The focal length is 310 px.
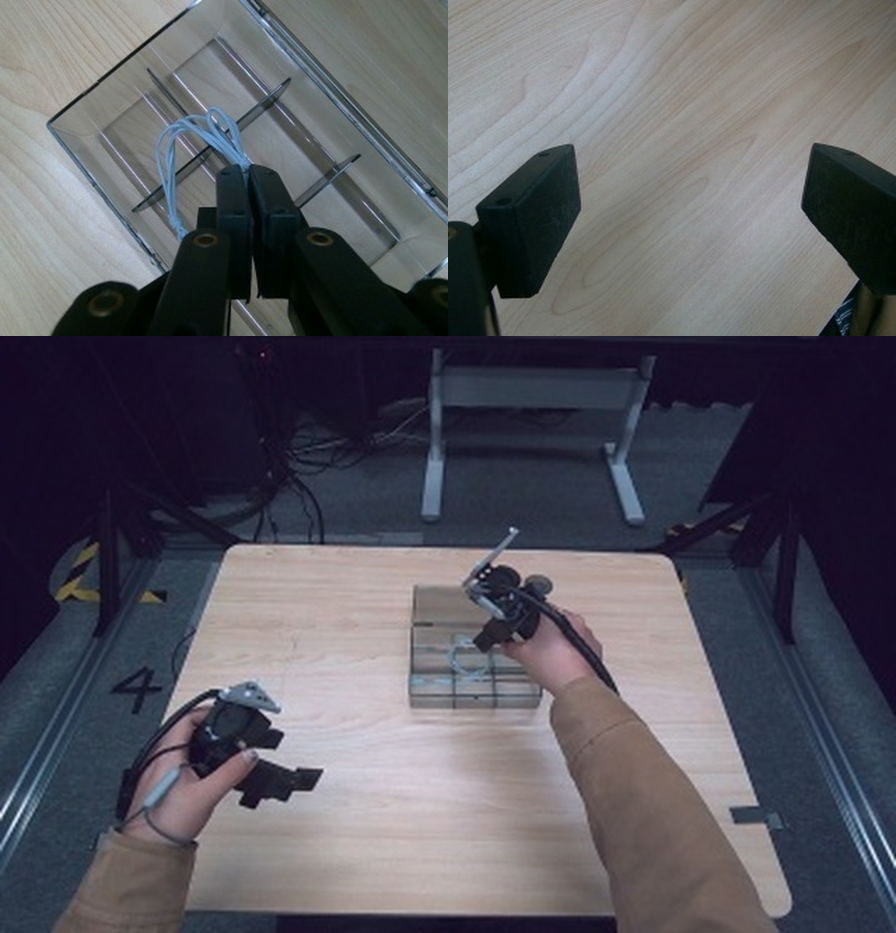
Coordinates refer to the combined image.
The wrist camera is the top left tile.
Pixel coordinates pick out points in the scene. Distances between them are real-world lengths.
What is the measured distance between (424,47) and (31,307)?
309 mm

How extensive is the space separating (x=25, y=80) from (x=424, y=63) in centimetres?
27.1

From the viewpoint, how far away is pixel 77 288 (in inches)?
7.55

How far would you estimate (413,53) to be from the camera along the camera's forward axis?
205mm

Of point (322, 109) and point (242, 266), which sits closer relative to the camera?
point (242, 266)

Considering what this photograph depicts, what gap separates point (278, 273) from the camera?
7.6 centimetres

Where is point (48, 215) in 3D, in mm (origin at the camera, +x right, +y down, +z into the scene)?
(-115, 31, 197)

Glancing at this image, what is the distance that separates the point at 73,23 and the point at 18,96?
0.207ft

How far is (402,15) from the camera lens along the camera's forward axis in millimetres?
208

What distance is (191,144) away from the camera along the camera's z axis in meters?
0.199

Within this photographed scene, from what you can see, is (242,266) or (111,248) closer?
(242,266)

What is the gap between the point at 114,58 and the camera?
0.680 ft

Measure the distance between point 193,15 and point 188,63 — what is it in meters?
0.030

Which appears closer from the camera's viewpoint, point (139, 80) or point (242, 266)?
point (242, 266)

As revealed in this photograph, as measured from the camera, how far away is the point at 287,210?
0.246 feet

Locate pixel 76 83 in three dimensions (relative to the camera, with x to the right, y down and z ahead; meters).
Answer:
(-0.101, -0.058, 0.205)

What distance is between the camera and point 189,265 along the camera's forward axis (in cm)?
6.1
